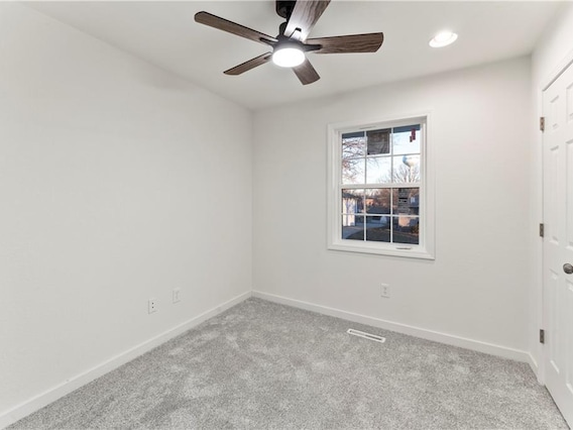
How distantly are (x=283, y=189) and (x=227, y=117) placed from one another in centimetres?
108

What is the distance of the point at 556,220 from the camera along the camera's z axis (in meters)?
1.75

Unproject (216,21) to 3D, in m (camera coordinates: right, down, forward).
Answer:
(-0.37, -1.01, 1.41)

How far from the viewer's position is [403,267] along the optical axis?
2.73 meters

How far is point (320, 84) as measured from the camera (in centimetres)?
276

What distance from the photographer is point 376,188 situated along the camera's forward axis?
299 centimetres

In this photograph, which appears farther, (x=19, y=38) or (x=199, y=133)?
(x=199, y=133)

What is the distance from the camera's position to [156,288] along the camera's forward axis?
2.44 metres

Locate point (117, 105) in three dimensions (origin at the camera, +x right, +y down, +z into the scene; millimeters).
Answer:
(-1324, -857, 2099)

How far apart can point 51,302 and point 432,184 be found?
3.14m

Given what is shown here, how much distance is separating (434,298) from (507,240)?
79cm

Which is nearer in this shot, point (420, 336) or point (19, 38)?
point (19, 38)

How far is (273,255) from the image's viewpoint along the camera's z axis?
3498mm

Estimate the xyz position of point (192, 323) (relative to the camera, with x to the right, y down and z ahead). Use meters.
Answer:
(-0.97, 1.11, 2.76)

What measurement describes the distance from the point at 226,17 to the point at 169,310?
2434mm

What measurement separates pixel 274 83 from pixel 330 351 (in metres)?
2.58

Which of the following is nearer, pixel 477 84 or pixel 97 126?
pixel 97 126

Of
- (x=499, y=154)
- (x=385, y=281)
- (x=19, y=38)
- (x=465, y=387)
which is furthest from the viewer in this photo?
(x=385, y=281)

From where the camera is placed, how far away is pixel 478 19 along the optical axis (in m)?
1.78

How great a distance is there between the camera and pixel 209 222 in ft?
9.82

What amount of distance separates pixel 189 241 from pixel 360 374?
1.94 metres

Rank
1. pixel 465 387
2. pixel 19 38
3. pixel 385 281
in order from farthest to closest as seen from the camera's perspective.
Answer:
pixel 385 281, pixel 465 387, pixel 19 38

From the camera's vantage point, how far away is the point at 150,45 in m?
2.06
